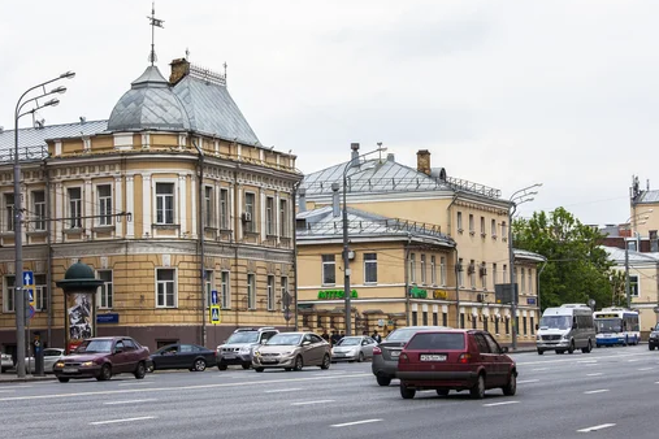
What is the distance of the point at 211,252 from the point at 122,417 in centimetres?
4204

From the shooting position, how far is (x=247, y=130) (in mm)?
72204

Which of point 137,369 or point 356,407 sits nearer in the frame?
point 356,407

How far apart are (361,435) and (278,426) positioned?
6.52 feet

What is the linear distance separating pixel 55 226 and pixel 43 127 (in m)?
11.1

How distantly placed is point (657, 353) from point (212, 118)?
82.0 ft

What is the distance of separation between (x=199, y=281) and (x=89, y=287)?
925 centimetres

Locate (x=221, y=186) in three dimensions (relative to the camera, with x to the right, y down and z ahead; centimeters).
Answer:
(-518, -159, 6431)

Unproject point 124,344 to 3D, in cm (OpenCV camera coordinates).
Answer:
(-630, 385, 4103)

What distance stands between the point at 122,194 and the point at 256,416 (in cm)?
4097

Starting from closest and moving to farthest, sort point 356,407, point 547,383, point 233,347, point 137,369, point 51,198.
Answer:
point 356,407
point 547,383
point 137,369
point 233,347
point 51,198

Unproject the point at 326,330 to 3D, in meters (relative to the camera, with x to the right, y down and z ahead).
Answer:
(-0.14, 6.05, 72.93)

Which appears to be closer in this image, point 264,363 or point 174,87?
point 264,363

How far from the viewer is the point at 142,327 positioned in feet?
198

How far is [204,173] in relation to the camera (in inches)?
2474

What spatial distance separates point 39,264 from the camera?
64181 mm

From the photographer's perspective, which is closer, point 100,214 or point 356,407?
point 356,407

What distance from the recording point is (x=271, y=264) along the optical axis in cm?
6859

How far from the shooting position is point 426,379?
1028 inches

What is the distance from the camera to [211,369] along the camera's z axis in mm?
55705

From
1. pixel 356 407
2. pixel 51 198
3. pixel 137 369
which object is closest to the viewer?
pixel 356 407

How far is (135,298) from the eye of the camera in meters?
60.7

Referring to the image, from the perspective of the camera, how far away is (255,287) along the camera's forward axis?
220 ft
